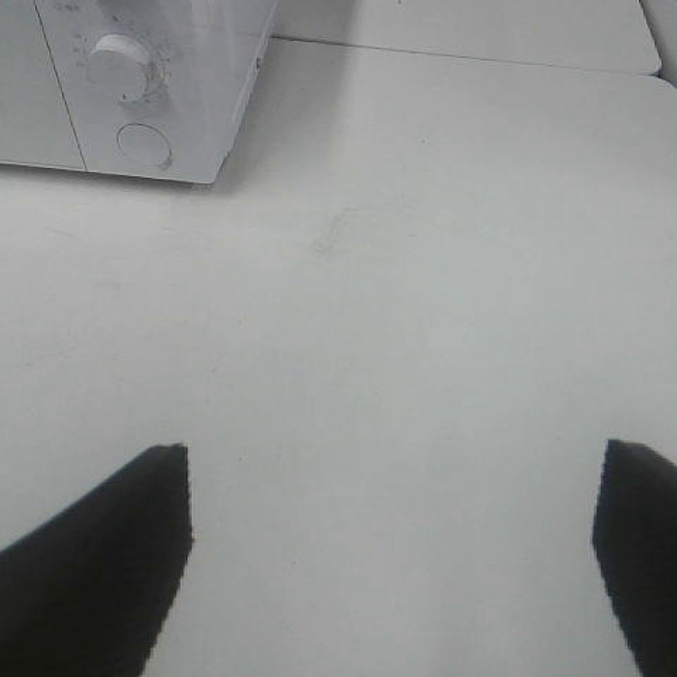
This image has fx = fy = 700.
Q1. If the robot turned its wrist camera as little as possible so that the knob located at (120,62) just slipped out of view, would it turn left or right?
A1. right

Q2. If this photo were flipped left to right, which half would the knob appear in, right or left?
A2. right

